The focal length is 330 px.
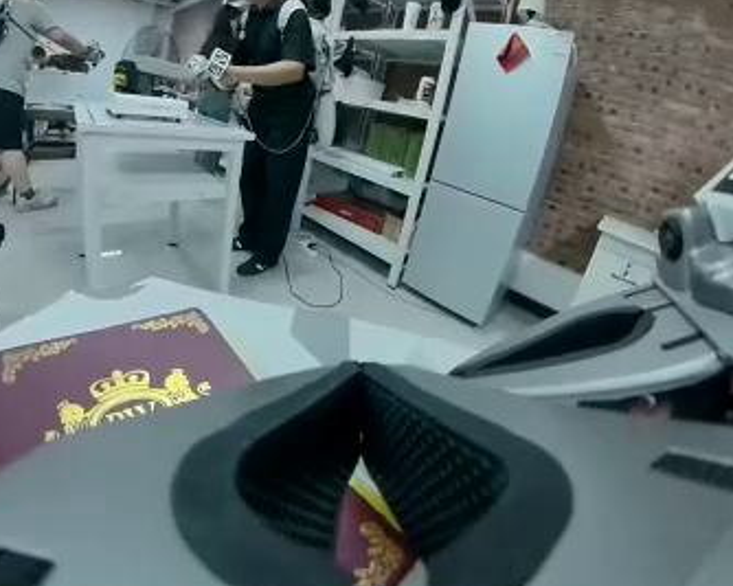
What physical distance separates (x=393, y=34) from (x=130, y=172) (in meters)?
1.518

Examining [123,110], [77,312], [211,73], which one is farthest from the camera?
[211,73]

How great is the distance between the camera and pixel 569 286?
1879 mm

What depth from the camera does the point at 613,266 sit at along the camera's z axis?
4.201 feet

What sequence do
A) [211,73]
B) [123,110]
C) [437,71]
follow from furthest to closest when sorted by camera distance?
[437,71] → [211,73] → [123,110]

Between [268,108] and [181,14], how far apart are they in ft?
18.369

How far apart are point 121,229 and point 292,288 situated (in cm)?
114.9

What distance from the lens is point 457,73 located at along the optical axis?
4.513 feet

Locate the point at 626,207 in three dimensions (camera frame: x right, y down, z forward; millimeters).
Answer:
(1463, -390, 1557)

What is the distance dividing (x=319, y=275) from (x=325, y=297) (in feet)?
0.713

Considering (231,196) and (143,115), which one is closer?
(143,115)

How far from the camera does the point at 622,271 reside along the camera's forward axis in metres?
1.262

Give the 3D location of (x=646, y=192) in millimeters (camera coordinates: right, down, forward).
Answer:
(1542, -450, 1460)

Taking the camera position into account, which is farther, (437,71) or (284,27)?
(437,71)

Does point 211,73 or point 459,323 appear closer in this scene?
point 211,73

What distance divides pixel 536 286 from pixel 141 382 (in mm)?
2187

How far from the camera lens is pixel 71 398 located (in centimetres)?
15.0

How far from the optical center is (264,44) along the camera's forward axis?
112.6 centimetres

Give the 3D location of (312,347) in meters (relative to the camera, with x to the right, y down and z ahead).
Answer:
(-0.049, 0.051, 0.311)

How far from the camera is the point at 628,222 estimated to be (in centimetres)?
157.5

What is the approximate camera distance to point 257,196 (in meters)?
1.733

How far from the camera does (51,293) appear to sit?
1.142 metres

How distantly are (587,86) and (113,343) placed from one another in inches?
87.96
